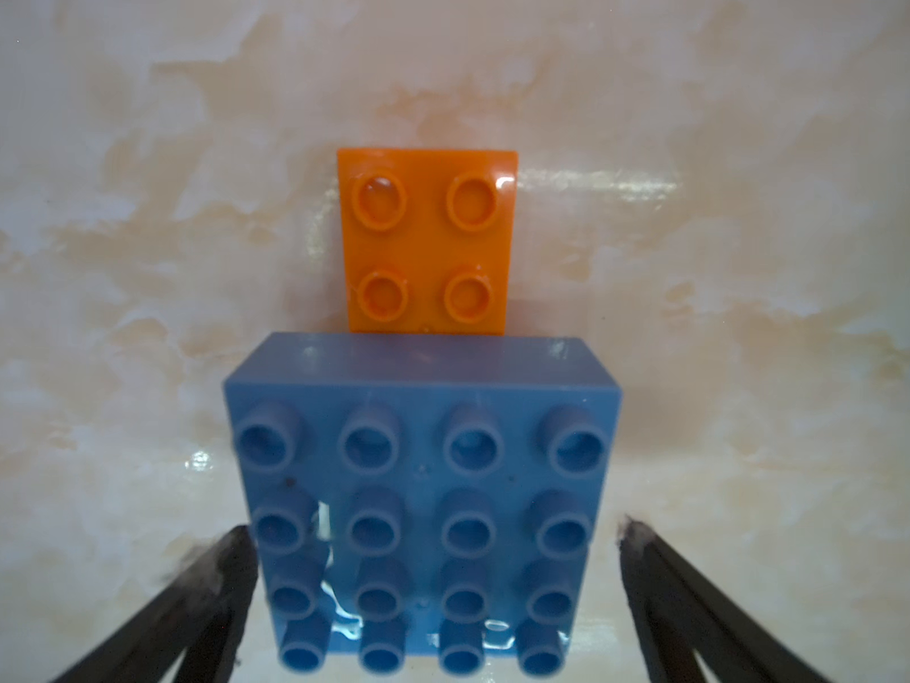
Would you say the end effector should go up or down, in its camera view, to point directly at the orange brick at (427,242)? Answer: up
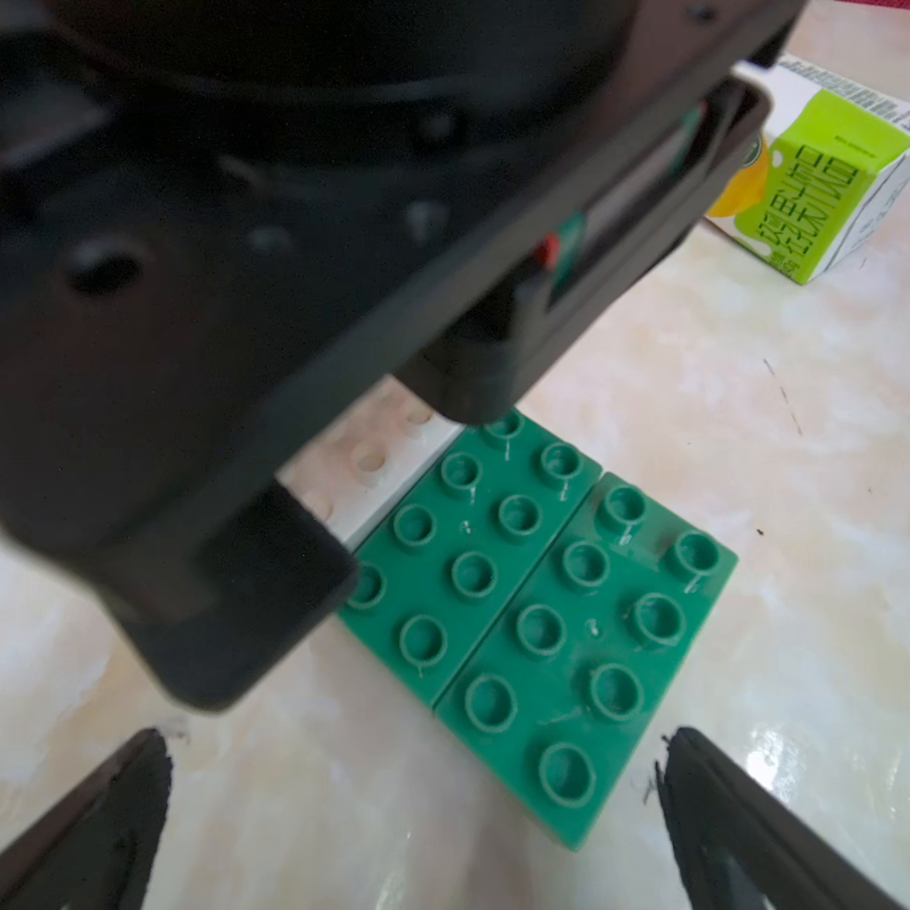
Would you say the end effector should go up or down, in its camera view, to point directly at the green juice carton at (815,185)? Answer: up
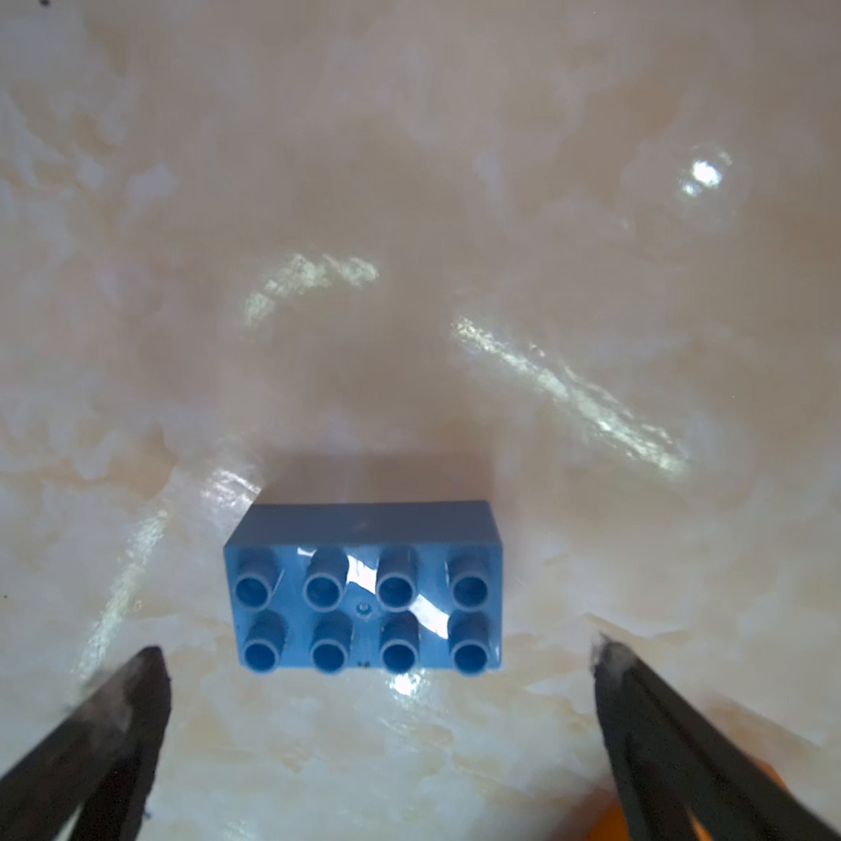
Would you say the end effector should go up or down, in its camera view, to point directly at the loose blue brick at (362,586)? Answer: up
